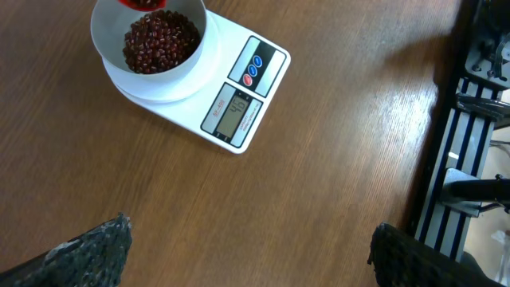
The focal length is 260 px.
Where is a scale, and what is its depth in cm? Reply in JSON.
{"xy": [215, 102], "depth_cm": 32.2}
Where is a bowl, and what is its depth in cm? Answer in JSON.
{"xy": [114, 17], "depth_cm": 28.9}
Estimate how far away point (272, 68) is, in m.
0.339
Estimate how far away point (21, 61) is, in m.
0.346
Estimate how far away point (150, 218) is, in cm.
31.6
